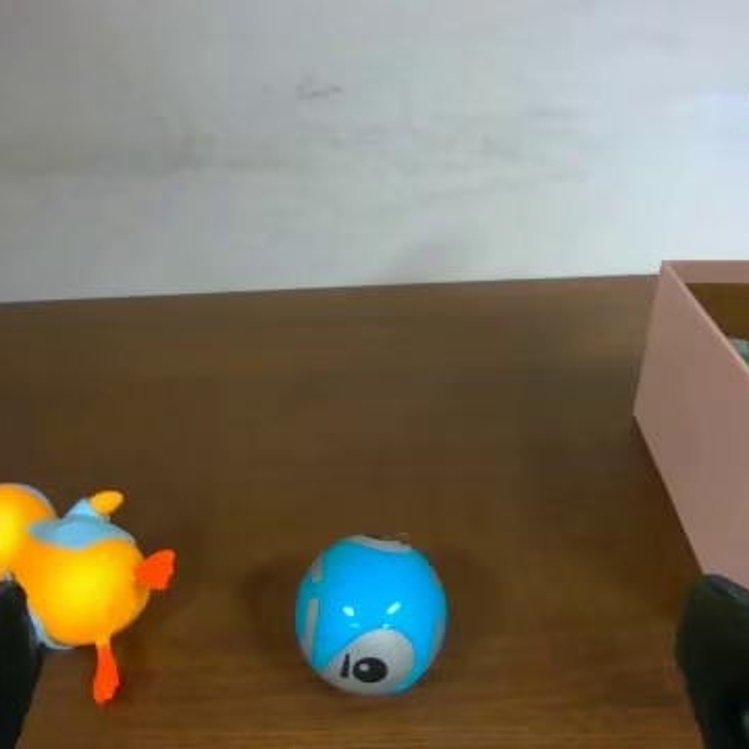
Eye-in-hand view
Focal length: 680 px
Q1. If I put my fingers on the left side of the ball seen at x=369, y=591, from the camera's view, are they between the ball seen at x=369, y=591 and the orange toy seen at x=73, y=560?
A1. yes

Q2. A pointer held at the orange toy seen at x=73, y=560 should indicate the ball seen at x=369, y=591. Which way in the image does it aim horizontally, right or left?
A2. right

